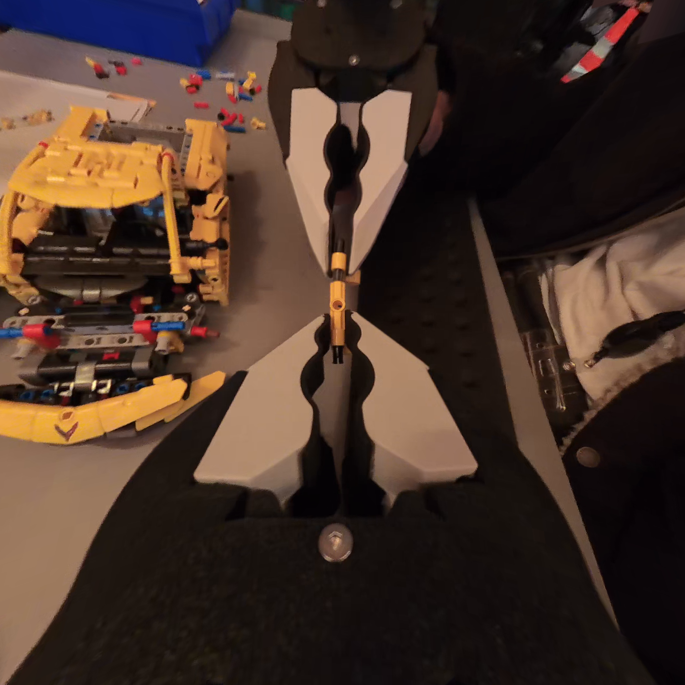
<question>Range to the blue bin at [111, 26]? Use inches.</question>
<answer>13.8</answer>
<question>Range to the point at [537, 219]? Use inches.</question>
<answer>10.6</answer>
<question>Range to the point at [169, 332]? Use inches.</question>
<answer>6.4</answer>
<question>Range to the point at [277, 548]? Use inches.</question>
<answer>1.9</answer>
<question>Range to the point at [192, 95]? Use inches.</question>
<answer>13.8</answer>
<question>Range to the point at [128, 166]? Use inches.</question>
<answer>6.5</answer>
